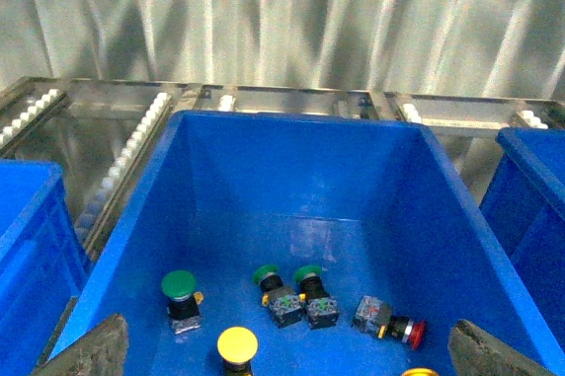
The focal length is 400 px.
The distance between the lens and the deep blue box near [363, 199] is 639 millimeters.
The real width of the yellow cap near [236, 342] is roughly 39 millimeters.
The distance between the lens and the yellow cap near [236, 342] is 392 millimeters.
